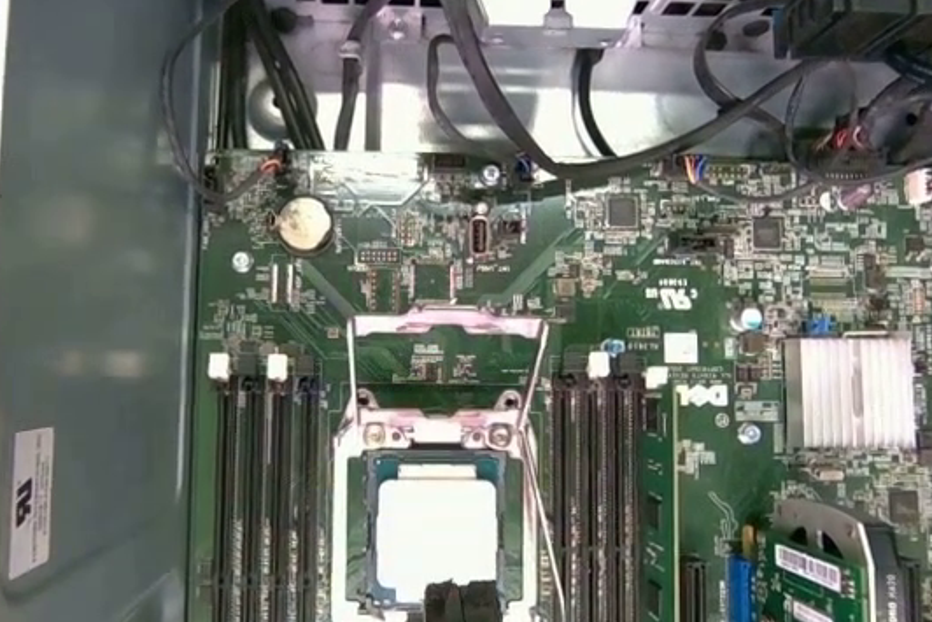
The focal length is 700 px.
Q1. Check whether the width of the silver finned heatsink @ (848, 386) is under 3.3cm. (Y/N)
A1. N

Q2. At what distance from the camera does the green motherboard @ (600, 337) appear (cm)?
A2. 26.7cm

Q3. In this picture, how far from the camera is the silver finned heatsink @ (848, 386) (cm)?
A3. 25.9cm

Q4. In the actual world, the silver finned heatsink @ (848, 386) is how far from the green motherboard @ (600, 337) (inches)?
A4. 3.7in

